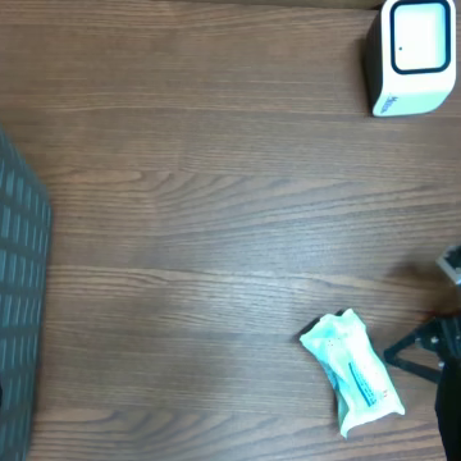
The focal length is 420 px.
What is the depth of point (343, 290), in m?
0.499
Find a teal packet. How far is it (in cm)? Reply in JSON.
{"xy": [336, 339], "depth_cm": 46.4}
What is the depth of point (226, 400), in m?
0.471
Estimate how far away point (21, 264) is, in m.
0.380
